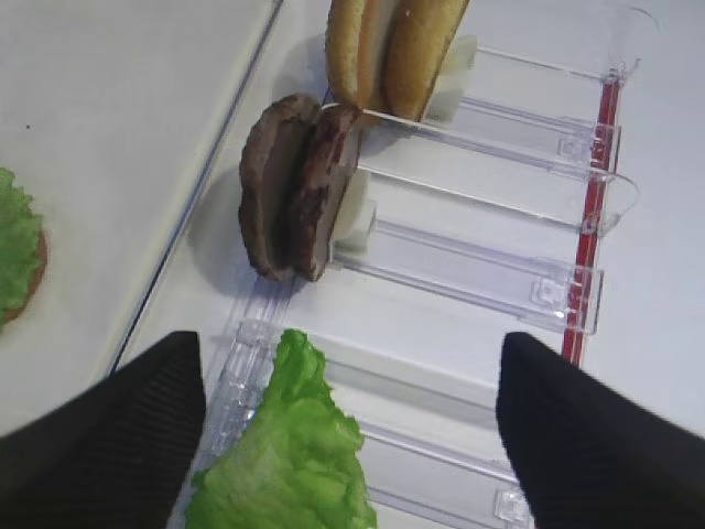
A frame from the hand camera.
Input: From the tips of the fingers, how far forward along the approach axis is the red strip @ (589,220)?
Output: 7.9 inches
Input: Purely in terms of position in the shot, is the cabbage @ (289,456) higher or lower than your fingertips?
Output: lower
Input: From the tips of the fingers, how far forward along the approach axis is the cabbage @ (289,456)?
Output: 2.2 inches
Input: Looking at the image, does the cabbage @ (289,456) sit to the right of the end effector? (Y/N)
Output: N
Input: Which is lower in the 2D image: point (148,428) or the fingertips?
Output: point (148,428)
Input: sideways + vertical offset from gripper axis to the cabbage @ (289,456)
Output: left by 1.0 inches, down by 3.1 inches
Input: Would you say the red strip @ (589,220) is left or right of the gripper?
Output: right
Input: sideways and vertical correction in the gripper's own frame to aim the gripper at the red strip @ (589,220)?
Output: right by 5.6 inches, down by 1.4 inches
